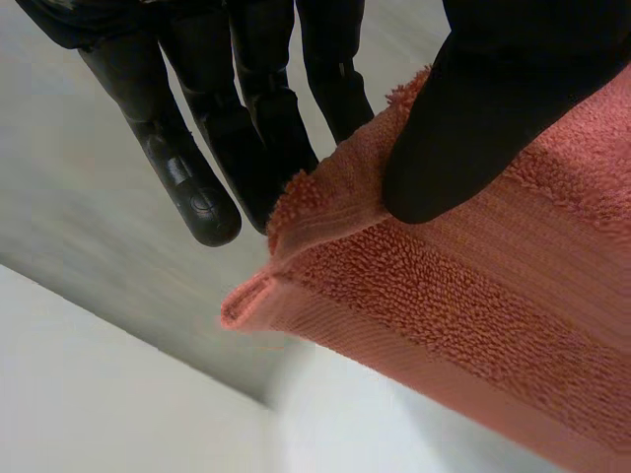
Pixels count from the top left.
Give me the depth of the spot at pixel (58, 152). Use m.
0.502 m
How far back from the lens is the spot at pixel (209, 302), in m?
0.590 m
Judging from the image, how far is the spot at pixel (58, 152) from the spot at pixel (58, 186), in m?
0.045 m
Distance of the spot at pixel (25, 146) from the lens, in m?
0.492 m
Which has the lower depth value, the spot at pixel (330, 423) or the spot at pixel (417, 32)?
The spot at pixel (330, 423)
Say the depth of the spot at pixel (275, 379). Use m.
0.568 m
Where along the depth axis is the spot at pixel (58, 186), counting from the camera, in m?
0.510 m
